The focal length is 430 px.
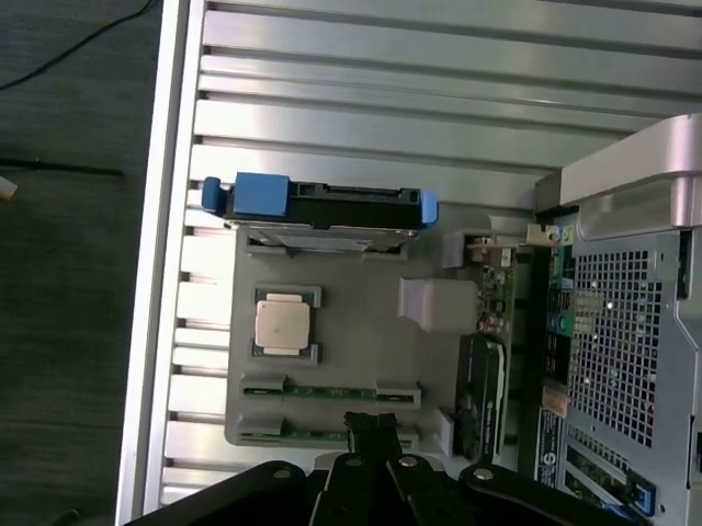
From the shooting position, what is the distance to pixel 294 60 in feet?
1.251

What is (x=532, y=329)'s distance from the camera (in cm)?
36.7

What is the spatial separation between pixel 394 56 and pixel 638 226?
0.246 m

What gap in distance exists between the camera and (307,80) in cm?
38.1

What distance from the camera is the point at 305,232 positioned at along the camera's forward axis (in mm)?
240

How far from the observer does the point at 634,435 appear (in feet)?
0.816

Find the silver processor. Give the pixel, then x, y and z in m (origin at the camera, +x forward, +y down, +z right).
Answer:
(283, 326), at (0.349, 0.047, -0.054)

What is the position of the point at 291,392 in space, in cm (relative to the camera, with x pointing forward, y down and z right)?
(34.4, 9.9, -4.7)

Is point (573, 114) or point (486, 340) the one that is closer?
point (486, 340)

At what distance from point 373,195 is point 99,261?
1218mm

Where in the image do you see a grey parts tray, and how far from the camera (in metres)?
(353, 355), 0.363 metres

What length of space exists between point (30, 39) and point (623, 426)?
5.409 ft

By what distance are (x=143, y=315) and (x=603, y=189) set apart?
0.364m

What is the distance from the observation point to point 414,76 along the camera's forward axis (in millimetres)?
384

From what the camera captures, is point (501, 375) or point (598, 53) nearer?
point (501, 375)

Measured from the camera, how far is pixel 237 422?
1.184 ft

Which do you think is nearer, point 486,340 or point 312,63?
point 486,340

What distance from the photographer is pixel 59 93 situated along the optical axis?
4.032 feet

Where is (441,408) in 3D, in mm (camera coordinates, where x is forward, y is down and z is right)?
(362, 118, 77)
